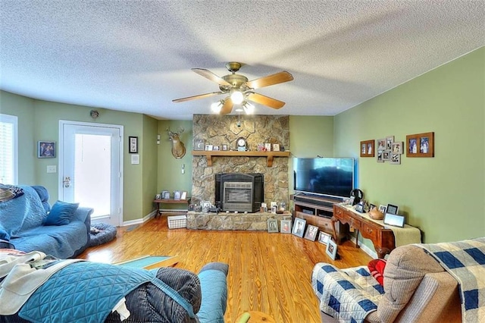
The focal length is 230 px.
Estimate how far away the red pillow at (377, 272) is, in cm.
189.2
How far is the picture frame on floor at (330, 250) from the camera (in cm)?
333.0
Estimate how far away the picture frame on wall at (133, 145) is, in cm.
477.0
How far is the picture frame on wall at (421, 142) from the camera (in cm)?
251.8
